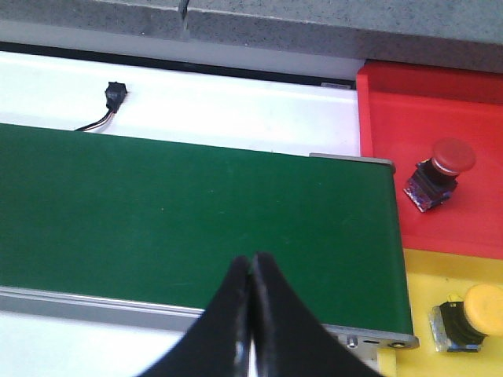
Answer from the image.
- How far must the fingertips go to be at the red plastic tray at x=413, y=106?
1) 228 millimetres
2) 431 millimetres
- 2
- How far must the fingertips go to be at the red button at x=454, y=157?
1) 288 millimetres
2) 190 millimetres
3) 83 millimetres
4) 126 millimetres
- 1
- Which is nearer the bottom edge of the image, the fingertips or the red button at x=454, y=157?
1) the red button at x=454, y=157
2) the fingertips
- 2
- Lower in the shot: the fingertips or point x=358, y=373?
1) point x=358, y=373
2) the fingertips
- 1
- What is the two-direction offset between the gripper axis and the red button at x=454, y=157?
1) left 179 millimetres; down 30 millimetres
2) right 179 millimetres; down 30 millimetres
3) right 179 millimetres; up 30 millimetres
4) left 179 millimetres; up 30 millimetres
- 2
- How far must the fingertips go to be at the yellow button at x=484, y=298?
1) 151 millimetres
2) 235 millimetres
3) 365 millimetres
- 2
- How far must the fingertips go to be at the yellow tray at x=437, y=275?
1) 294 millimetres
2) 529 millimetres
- 1
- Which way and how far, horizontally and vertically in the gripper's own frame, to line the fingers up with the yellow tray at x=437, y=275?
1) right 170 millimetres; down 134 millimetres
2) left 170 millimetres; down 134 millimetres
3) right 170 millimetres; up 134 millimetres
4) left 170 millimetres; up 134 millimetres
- 1
